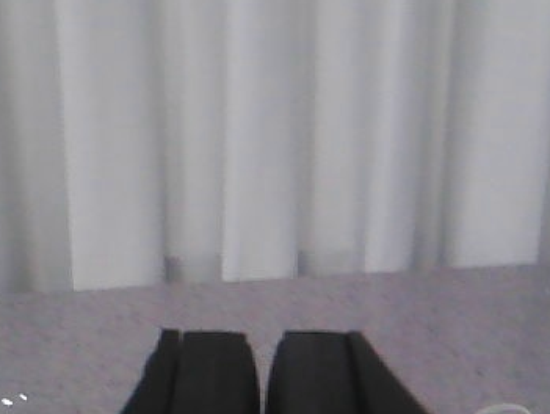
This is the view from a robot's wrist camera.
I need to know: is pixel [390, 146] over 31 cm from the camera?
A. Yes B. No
A.
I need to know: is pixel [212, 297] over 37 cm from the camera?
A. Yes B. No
A.
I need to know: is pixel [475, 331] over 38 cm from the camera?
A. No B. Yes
B.
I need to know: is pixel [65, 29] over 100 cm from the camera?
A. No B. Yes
A.
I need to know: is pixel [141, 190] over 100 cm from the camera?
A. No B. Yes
A.
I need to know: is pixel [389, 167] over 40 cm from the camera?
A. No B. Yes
B.
